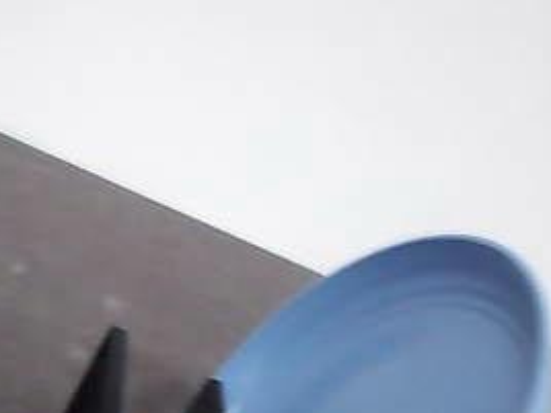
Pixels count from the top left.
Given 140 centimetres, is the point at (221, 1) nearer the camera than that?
yep
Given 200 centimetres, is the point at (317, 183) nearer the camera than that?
yep
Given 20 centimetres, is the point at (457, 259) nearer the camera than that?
nope
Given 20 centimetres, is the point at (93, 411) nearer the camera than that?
nope
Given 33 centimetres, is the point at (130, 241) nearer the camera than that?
nope
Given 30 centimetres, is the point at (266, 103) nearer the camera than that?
nope
